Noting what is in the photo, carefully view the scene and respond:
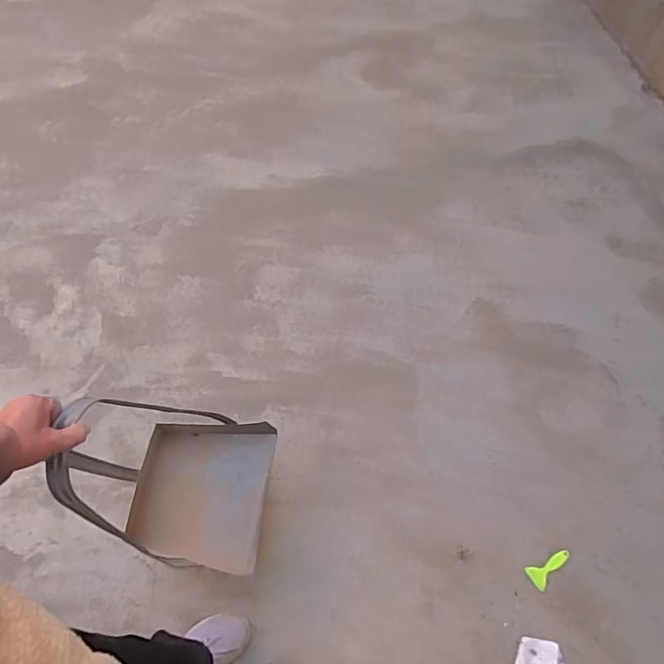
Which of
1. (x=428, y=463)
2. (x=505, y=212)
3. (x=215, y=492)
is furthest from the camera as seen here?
(x=505, y=212)

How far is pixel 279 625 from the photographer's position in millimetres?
1094

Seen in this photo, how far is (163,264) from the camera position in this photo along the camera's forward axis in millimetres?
1560

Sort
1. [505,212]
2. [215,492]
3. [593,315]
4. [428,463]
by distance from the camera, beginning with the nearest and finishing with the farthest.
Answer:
[215,492] → [428,463] → [593,315] → [505,212]

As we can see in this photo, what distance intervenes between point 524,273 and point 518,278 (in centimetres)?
2.4

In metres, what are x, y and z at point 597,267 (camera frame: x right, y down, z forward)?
(0.788, -0.192, 1.483)

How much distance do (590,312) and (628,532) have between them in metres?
0.587

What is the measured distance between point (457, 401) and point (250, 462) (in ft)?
1.855

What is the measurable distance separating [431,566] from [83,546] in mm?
815

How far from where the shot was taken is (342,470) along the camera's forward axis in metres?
1.250

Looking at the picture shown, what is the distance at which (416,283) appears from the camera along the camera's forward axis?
148.7cm

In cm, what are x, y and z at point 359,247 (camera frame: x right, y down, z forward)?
(8.3, -25.8, 153.1)

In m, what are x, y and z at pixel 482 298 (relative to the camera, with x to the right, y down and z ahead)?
(0.442, -0.099, 1.461)

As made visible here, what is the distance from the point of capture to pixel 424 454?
1247 mm

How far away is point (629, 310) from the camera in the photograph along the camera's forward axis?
143.7 centimetres

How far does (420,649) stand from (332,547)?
0.276 metres

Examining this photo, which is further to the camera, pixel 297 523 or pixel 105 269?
pixel 105 269

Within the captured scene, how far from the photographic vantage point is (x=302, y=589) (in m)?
1.128

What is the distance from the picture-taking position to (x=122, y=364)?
4.578 ft

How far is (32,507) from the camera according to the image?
3.975 ft

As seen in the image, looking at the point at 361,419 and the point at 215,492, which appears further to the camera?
the point at 361,419

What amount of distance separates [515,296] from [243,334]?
794mm

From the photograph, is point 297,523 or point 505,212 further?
point 505,212
